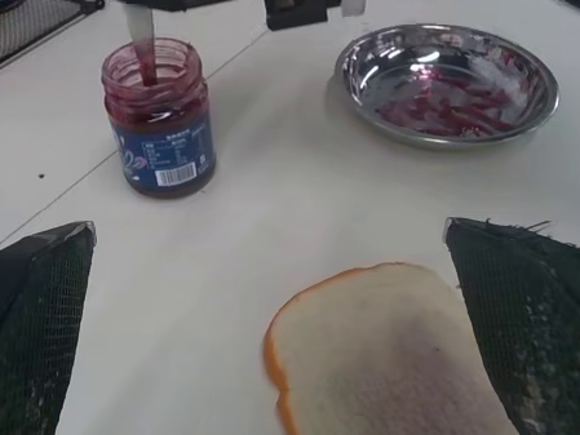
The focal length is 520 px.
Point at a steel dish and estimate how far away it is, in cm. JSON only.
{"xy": [448, 81], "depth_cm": 36.3}
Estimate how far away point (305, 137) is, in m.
0.349
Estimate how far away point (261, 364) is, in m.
0.239
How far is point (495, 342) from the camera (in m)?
0.082
